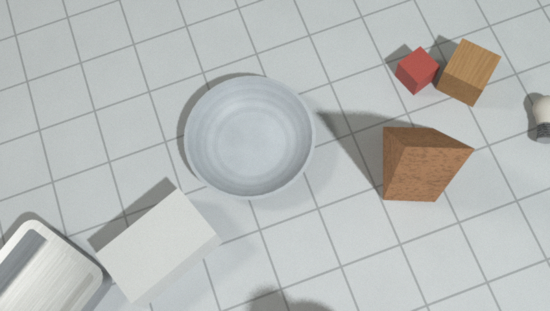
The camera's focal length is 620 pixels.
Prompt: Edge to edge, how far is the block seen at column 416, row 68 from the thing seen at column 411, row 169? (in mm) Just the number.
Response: 29

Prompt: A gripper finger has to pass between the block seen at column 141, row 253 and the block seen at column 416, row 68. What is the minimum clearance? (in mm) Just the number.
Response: 206

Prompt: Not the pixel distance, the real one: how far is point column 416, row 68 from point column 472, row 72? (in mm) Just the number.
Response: 45

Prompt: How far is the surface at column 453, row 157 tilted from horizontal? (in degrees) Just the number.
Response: 90

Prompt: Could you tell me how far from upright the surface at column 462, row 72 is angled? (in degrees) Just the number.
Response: 90

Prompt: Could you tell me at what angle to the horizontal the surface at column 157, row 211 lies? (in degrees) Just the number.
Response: 0

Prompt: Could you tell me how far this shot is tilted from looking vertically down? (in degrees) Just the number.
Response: 19

